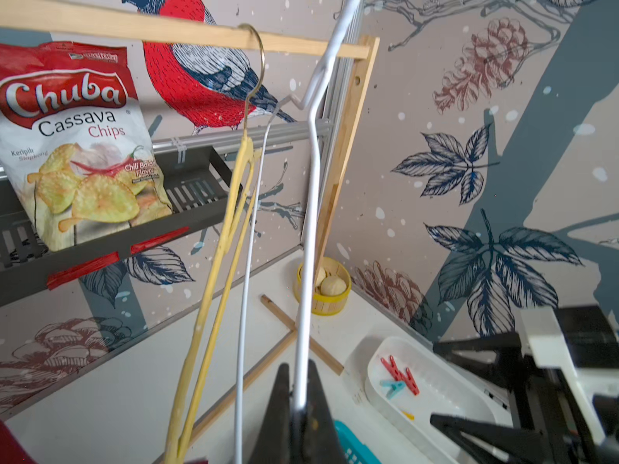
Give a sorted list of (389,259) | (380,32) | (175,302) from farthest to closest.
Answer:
(389,259) → (175,302) → (380,32)

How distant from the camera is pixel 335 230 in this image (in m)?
0.91

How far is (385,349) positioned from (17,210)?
0.73m

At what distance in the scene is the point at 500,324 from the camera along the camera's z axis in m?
0.66

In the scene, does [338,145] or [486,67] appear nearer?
[338,145]

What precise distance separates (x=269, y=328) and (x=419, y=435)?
37.4cm

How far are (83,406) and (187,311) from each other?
26.5cm

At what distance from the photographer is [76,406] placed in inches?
18.38

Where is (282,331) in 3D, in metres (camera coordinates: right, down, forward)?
(-0.073, 0.241, 0.677)

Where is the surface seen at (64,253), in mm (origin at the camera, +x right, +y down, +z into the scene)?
(-280, 23, 278)

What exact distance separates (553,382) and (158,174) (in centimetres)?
49.3

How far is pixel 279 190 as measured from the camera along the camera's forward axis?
807 millimetres

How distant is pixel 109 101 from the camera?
0.33 metres

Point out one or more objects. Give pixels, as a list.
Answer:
- white hanger [308,240]

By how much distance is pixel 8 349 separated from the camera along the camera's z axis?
0.43 metres

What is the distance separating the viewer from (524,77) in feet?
1.61

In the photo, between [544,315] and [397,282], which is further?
[397,282]

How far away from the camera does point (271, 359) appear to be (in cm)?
60.8
